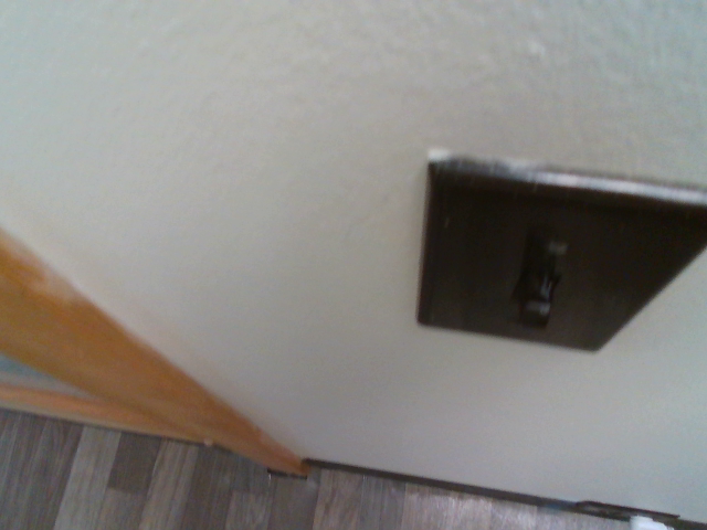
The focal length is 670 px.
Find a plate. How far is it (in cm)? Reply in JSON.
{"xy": [474, 254], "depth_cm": 16.7}
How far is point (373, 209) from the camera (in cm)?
16.4
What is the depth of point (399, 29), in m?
0.11
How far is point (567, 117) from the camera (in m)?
0.12
